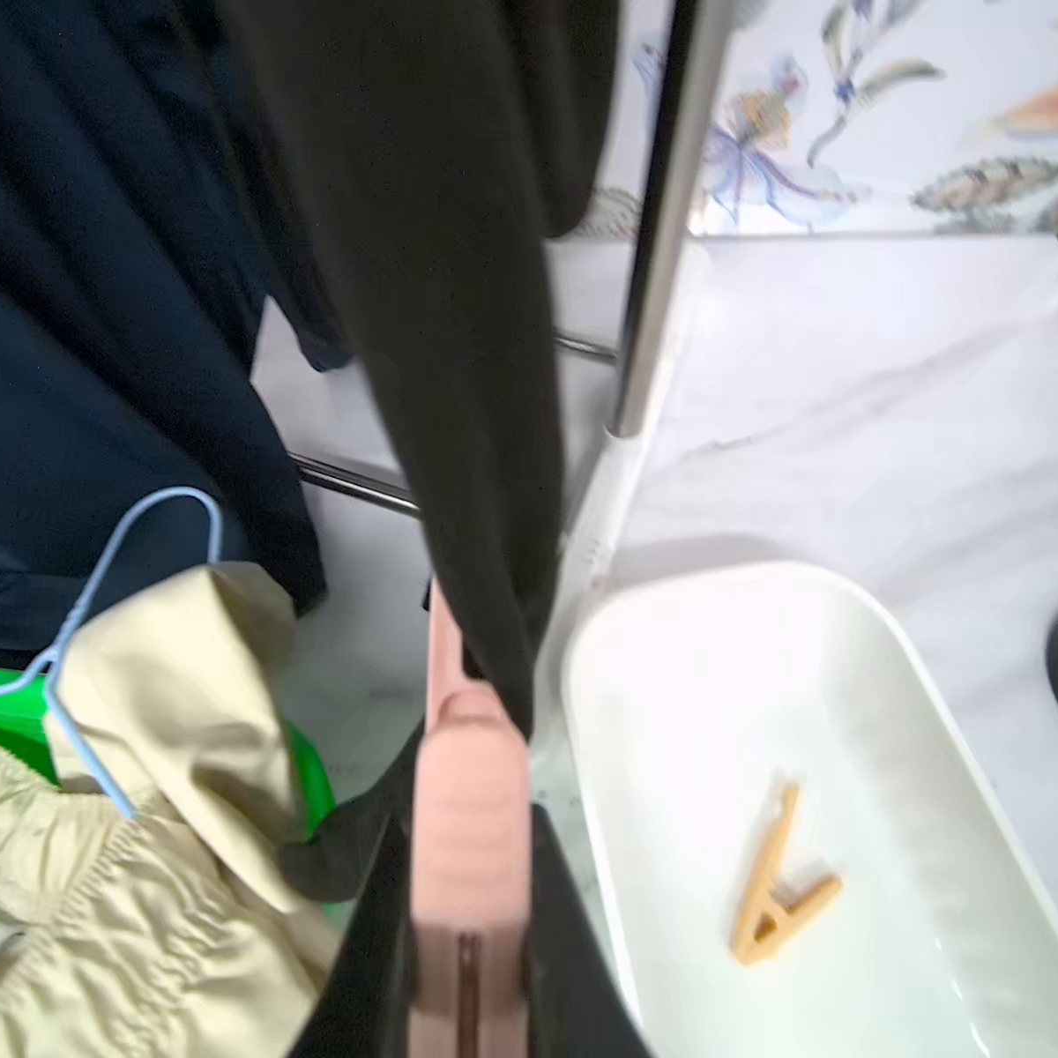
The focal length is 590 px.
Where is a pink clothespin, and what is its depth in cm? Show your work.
Pixel: (467, 1019)
Edge pixels: (412, 821), (529, 823)
Size in the image = sqrt((529 - 412)**2 + (823 - 821)**2) = 117 px
True size ~ 1.4 cm
Distance = focal length * true size / size in the image = 590 * 1.4 / 117 = 7.1 cm
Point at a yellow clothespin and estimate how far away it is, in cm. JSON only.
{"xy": [767, 923], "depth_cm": 27.4}
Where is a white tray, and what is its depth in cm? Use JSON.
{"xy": [743, 677], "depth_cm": 33.4}
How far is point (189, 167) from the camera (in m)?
0.29
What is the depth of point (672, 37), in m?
0.20
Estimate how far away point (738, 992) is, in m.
0.27
